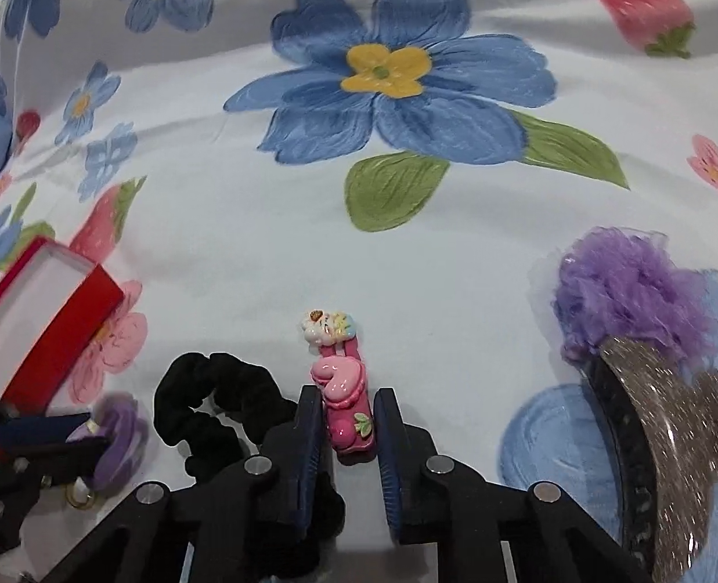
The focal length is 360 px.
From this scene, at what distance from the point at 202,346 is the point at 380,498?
0.104 metres

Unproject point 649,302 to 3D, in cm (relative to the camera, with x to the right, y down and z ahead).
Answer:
(11.5, 0.3, 10.7)

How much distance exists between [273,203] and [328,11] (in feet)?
0.804

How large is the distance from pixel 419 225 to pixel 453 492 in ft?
0.429

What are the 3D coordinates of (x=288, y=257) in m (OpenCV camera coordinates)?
(-0.035, -0.017, 0.175)

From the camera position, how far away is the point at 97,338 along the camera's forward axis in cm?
17.3

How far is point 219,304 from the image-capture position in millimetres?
166

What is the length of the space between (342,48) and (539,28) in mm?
192

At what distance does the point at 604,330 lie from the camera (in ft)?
0.365

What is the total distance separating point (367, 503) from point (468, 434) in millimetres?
43

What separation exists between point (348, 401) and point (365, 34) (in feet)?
1.085

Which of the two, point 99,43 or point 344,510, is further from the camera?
point 99,43

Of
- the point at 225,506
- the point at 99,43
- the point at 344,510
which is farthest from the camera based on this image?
the point at 99,43

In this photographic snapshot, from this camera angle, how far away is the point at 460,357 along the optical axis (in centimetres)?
13.5

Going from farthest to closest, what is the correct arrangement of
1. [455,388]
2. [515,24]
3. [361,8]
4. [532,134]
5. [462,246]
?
[361,8] > [515,24] > [532,134] > [462,246] > [455,388]

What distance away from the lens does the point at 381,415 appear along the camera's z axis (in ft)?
0.351

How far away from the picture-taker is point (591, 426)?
10.9cm

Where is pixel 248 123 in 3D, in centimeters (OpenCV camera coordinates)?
(-8.9, -13.8, 26.1)

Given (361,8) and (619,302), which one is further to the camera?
(361,8)

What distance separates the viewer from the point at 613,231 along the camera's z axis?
0.130 meters

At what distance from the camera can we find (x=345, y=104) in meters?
0.253

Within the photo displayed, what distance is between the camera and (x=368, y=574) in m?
0.091

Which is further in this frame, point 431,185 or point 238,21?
point 238,21
